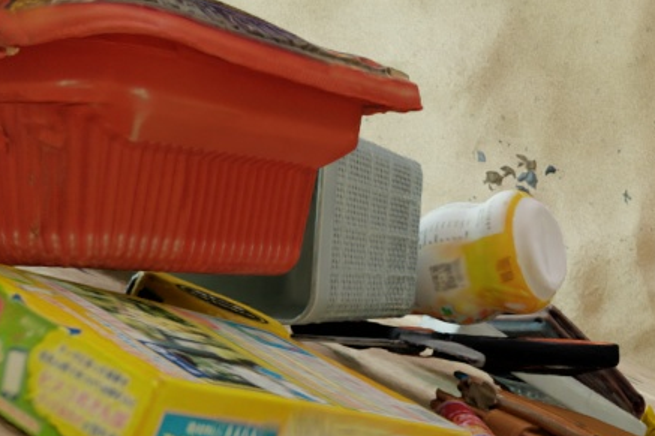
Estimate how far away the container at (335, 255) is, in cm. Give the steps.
Edges: (227, 297), (412, 158)
Real span ≈ 10.7 cm
Apparent span = √((412 − 227)² + (297 − 158)²) = 231 px
Focal length ≈ 1380 px
Distance = focal length × real span / apparent span = 1380 × 10.7 / 231 = 63.9 cm
